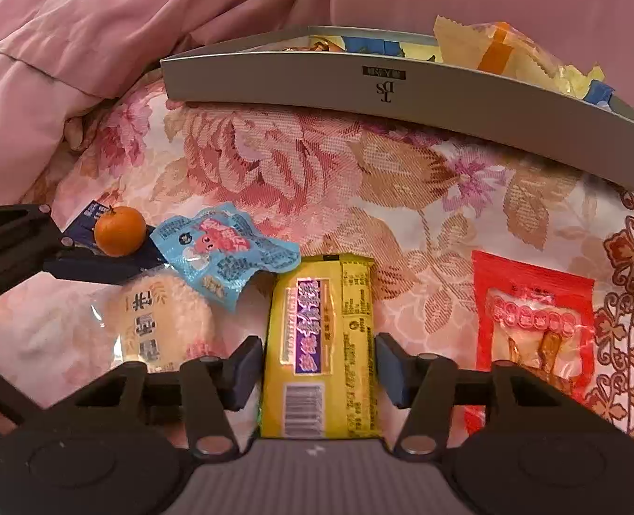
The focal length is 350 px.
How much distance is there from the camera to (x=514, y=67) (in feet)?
0.46

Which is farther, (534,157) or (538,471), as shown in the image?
(534,157)

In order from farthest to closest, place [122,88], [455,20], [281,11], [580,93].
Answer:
[281,11], [455,20], [122,88], [580,93]

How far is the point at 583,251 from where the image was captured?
5.92 inches

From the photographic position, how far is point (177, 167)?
258mm

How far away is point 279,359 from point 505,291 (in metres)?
0.12

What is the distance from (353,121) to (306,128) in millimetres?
30

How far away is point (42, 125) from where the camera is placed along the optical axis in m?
0.24

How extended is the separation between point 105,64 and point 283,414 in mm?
344

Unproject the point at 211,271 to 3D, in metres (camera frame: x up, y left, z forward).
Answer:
(-0.007, 0.053, 0.170)

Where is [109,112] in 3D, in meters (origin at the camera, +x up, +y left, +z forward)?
(0.156, 0.223, 0.302)

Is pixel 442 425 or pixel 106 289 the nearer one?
pixel 442 425

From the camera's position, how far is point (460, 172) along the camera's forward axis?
0.578 ft

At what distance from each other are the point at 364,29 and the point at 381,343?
0.40 meters

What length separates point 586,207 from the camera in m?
0.14

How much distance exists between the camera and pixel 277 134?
0.22m

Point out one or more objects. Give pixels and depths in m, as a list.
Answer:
- yellow snack packet (321, 310): 0.146 m
- bunched pink quilt (56, 51): 0.226 m
- red packet (535, 314): 0.154 m
- long grey tray (408, 89): 0.161 m

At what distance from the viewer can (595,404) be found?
122mm
